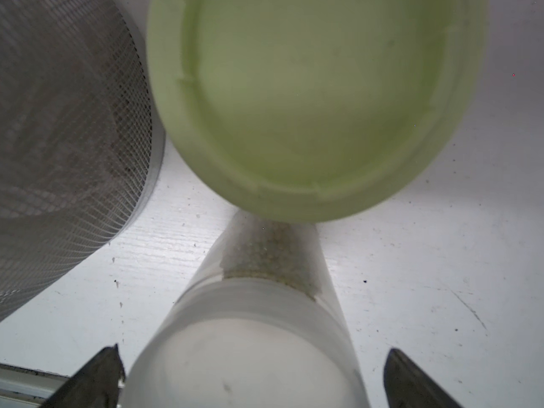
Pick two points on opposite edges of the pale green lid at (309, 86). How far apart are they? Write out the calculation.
Actual span ≈ 7.8 cm
Edges: (152, 86), (472, 86)
Span in pixels = 472 - 152 = 320 px
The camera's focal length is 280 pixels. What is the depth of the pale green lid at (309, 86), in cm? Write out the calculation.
Distance from the camera = focal length × actual span / span in pixels = 280 × 7.8 / 320 = 6.8 cm
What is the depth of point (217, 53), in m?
0.074
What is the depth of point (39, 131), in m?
0.098
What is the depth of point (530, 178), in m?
0.167
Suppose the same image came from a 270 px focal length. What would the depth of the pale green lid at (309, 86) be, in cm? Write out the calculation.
Distance from the camera = focal length × actual span / span in pixels = 270 × 7.8 / 320 = 6.6 cm
